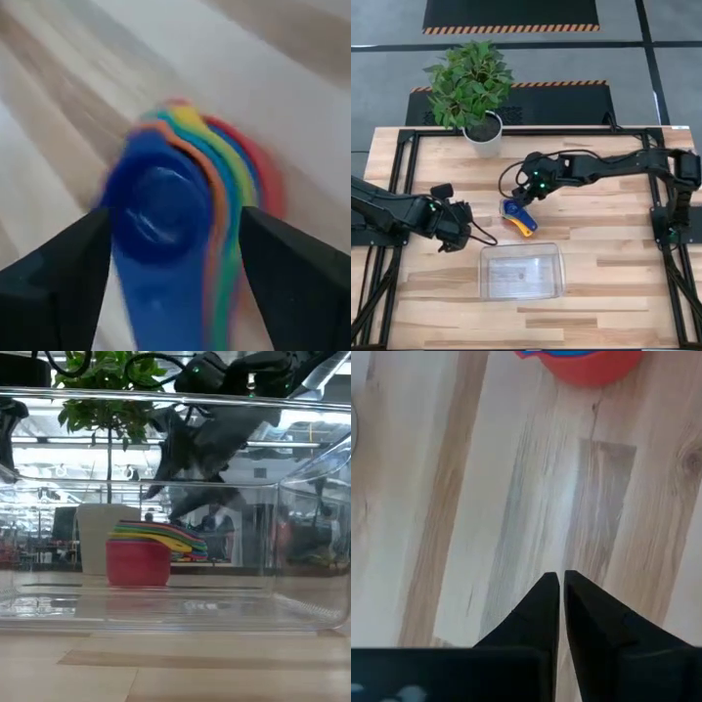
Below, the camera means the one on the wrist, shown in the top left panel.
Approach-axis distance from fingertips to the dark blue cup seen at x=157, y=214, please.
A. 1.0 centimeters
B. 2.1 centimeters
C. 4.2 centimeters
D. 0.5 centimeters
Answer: C
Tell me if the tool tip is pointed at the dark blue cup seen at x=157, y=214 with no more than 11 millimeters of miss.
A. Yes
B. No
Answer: B
